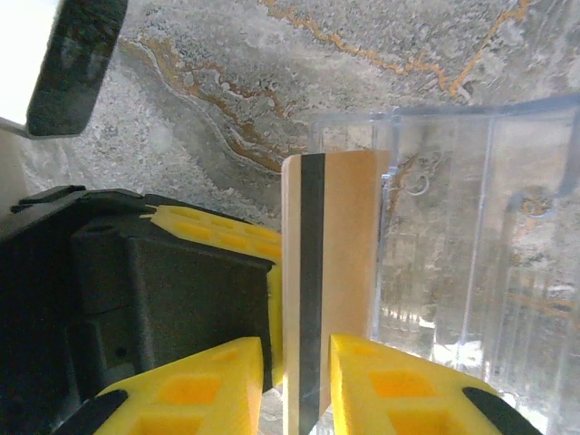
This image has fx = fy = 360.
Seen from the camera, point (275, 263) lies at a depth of 9.2 cm.
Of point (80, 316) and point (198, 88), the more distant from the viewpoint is point (198, 88).
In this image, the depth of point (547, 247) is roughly 11.5 cm.
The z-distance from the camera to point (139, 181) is 16.3 cm.
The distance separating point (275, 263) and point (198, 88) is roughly 8.9 cm.
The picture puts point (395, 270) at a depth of 13.4 cm.
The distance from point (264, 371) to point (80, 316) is 4.8 cm.
